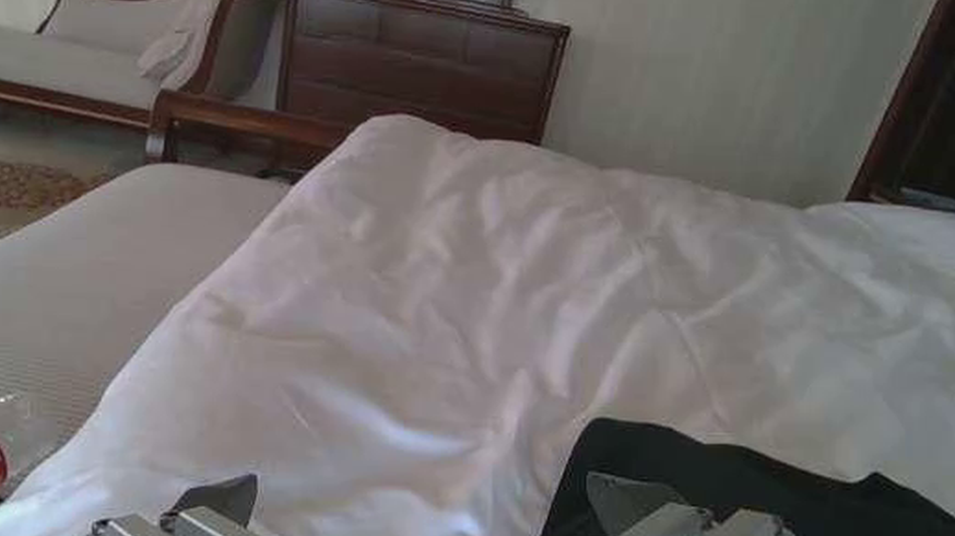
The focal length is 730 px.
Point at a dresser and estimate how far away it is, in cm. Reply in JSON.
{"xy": [371, 50], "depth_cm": 294.4}
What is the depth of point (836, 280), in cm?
107.4
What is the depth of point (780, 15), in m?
3.15
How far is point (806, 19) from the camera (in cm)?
314.5
